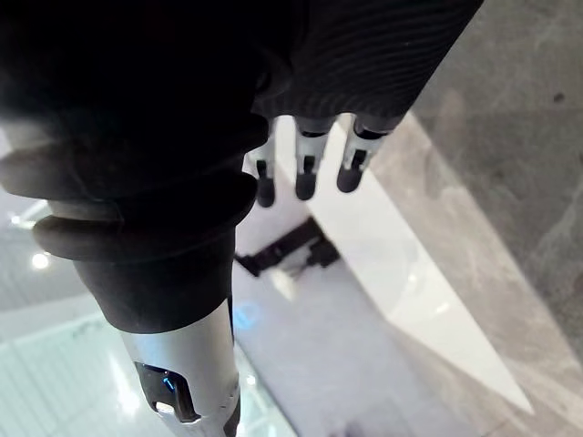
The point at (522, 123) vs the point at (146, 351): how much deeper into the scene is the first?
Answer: About 7 cm
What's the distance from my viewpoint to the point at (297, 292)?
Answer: About 63 cm
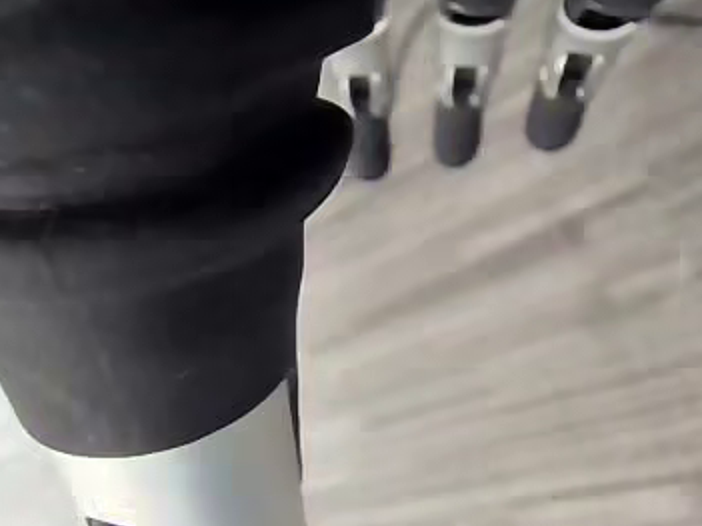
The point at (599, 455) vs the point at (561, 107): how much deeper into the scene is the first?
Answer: About 48 cm
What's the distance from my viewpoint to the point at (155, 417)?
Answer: About 6 cm
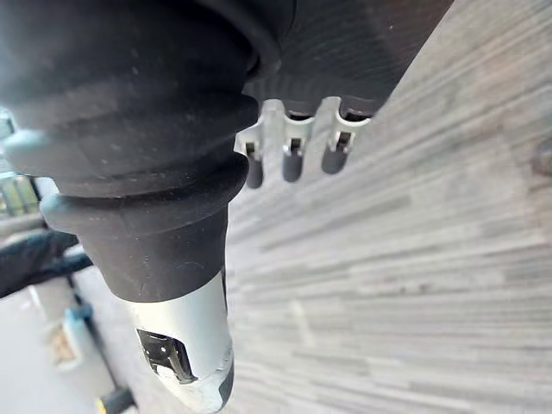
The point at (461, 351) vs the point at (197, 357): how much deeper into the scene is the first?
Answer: About 50 cm
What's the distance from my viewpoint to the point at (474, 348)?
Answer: About 55 cm
